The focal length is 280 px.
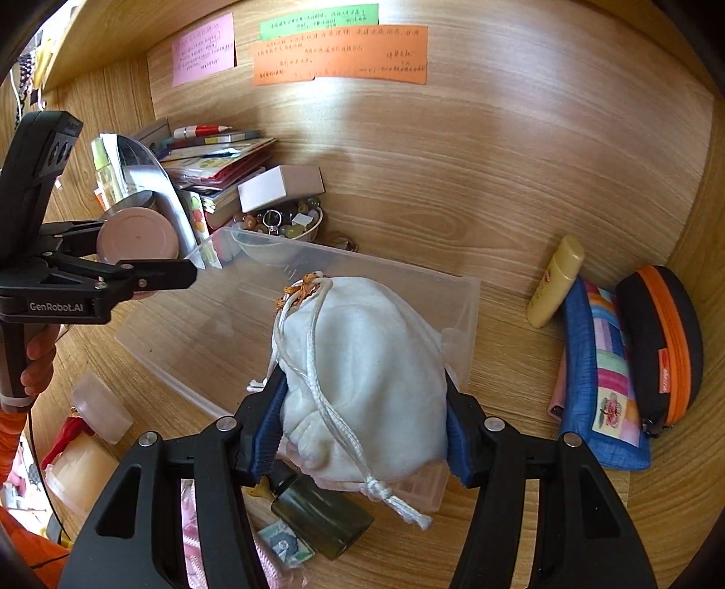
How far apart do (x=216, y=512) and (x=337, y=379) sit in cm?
5.6

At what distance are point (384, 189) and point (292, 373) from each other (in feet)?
0.847

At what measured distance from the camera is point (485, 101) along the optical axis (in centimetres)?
18.8

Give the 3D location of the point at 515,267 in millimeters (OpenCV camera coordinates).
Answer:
(182, -39, 285)

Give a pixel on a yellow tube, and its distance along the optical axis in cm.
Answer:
(555, 281), 22.3 cm

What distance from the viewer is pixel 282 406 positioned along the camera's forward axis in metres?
0.089

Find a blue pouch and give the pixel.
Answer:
(598, 372)

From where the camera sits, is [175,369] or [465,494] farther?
[175,369]

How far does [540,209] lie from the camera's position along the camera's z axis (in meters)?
0.231

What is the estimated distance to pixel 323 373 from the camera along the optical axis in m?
0.089

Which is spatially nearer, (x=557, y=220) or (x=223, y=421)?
(x=223, y=421)

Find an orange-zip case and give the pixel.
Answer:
(662, 340)

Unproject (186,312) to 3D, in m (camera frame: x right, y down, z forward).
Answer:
(-0.199, 0.013, 0.283)

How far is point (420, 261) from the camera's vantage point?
1.101 ft

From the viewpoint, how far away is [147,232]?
14.3 centimetres

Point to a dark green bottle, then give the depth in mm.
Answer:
(322, 517), 125 mm

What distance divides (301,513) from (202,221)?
1.013 feet

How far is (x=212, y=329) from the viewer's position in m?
0.268

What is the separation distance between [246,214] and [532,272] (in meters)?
0.341

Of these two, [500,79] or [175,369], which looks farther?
[175,369]

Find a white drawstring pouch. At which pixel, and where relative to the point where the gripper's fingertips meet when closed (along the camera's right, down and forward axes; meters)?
[367, 376], offset (0.002, -0.013, -0.043)

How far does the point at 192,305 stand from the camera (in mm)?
291
